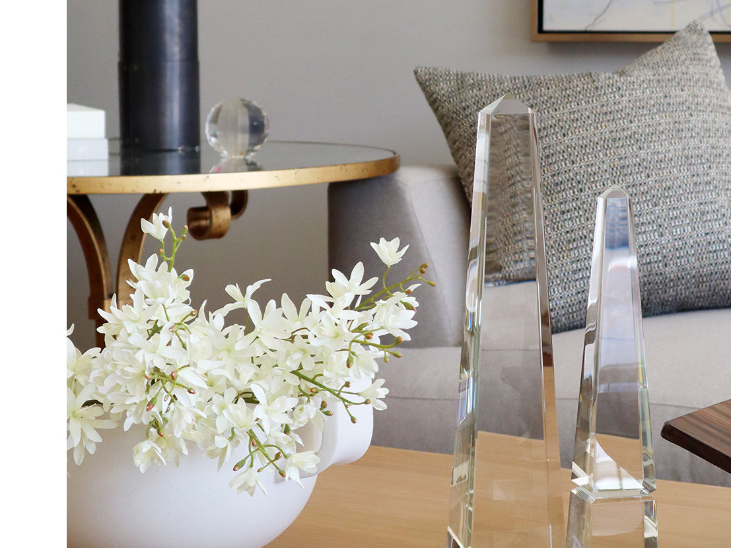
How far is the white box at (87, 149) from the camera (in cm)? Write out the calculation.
Opposite edges: (66, 150), (108, 149)
Real span ≈ 6.1 cm
Apparent span = √((108 - 66)² + (150 - 149)²) = 42 px
Focal length ≈ 2310 px
Distance from the camera = focal length × real span / apparent span = 2310 × 6.1 / 42 = 335.5 cm
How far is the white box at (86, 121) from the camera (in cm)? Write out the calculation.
Opposite edges: (66, 121), (105, 121)
Real span ≈ 5.7 cm
Apparent span = 105 - 66 = 39 px
Distance from the camera = focal length × real span / apparent span = 2310 × 5.7 / 39 = 337.6 cm
